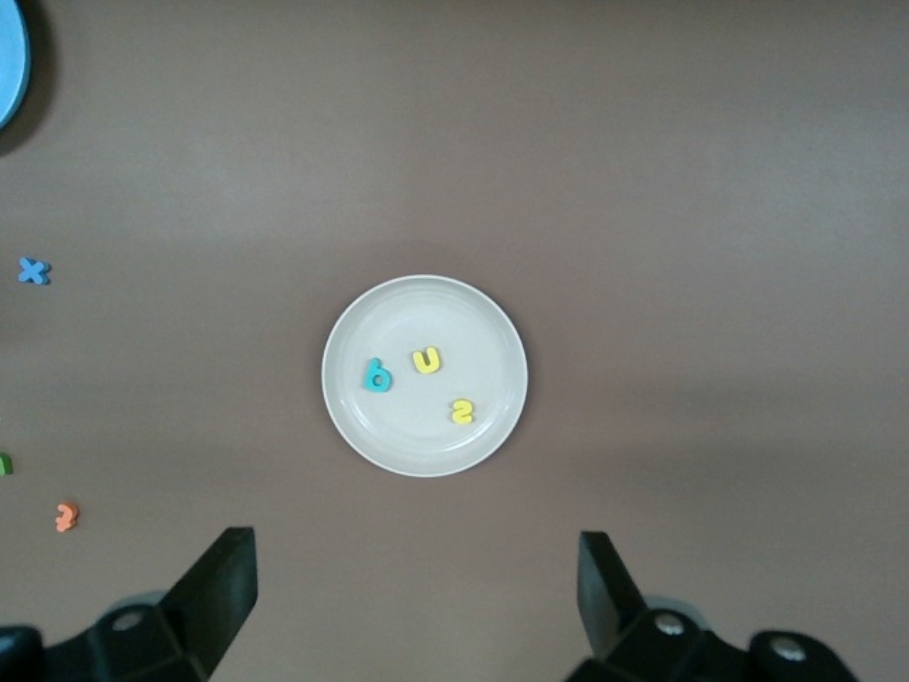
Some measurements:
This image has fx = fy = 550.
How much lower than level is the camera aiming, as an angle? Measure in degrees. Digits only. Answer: 81
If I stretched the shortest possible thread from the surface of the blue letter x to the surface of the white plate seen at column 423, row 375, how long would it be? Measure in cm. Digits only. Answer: 29
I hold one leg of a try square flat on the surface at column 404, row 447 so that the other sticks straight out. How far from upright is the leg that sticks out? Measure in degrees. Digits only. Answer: 20
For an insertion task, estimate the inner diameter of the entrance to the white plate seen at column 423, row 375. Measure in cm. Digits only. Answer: 19
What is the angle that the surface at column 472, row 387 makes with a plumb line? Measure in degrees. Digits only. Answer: 89
